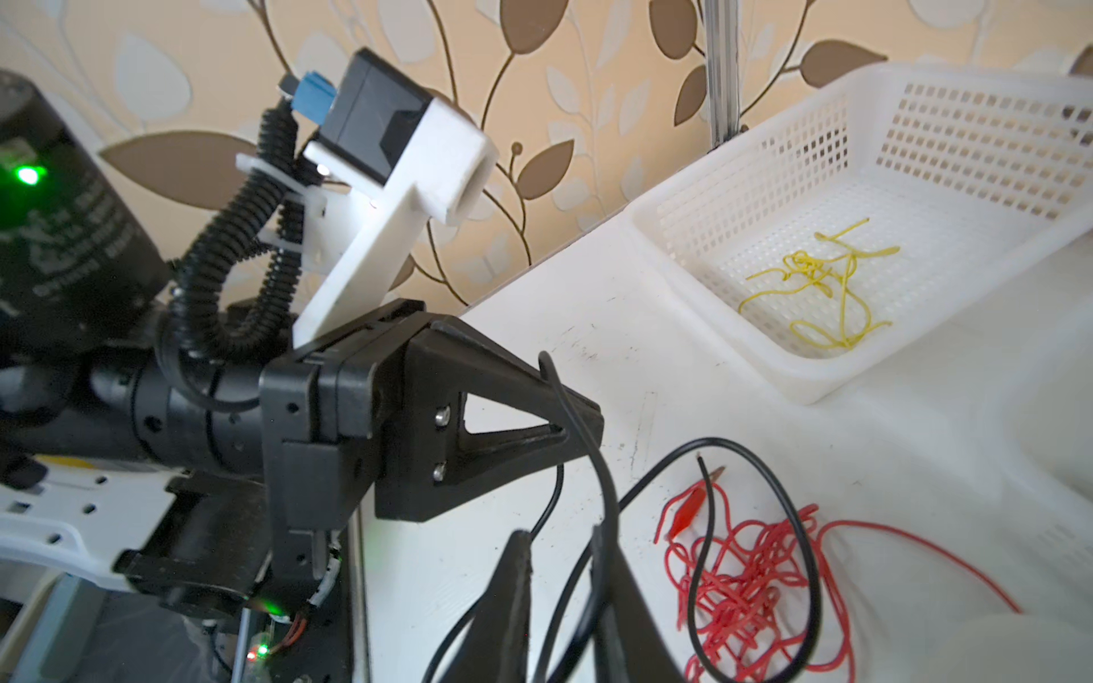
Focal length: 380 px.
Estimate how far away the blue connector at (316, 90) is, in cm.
11.8
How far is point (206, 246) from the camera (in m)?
0.107
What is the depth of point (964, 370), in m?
0.301
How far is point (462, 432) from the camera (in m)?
0.164
